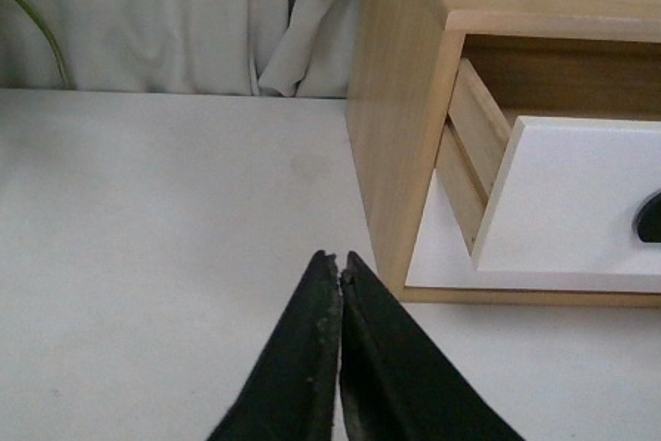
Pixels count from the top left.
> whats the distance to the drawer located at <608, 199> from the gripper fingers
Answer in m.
0.194
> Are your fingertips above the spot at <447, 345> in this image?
yes
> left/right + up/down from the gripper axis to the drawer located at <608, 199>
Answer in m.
right 0.131 and down 0.067
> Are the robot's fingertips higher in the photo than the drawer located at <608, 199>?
no
